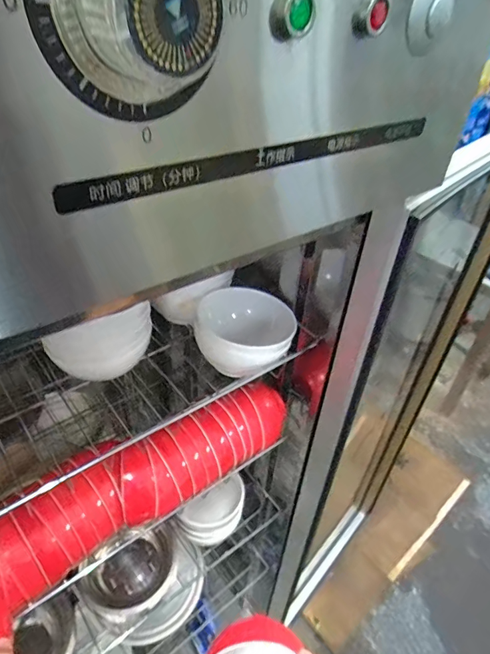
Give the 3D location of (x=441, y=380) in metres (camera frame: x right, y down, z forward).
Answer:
(0.964, 0.263, 2.114)

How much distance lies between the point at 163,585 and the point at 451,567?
118.1 centimetres

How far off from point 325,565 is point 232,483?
0.89 metres

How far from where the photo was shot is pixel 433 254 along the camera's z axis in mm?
2029

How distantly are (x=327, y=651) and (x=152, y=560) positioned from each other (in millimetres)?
870

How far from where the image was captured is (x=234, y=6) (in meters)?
2.17

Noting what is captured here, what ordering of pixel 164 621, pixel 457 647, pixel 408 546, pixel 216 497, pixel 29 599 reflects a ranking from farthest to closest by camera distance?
1. pixel 408 546
2. pixel 457 647
3. pixel 164 621
4. pixel 216 497
5. pixel 29 599

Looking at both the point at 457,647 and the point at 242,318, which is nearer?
the point at 242,318

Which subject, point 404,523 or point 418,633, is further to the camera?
point 404,523

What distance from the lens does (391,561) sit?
1462mm

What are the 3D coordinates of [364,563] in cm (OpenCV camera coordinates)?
(40.3, 79.8, 145.5)

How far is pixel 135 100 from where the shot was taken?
0.545 ft

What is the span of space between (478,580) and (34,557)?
151.7 cm

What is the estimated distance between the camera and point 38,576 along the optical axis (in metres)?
0.44

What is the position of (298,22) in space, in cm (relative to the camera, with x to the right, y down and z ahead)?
(2.4, -13.4, 19.0)

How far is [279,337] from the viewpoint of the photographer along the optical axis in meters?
0.57

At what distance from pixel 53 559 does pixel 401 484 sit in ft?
4.88

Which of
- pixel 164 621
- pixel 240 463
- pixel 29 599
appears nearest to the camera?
pixel 29 599

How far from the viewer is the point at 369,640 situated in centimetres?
129.0

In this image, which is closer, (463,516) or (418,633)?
(418,633)

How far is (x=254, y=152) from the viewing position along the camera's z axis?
22.3 cm

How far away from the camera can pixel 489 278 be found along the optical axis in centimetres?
159.8
